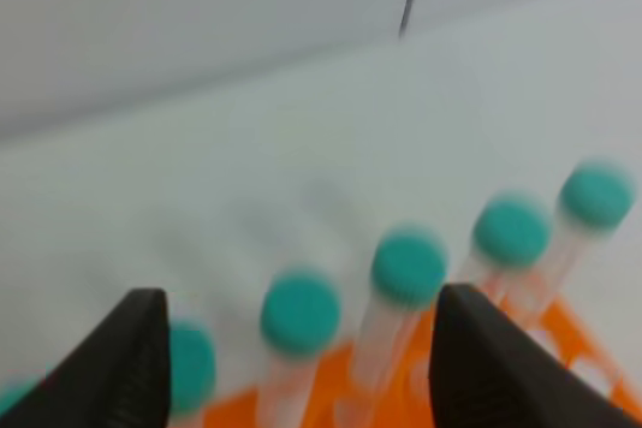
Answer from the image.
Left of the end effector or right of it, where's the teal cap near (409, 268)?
right
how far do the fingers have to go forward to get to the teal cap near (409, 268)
8.1 centimetres
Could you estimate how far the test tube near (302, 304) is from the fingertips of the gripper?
7.8 centimetres
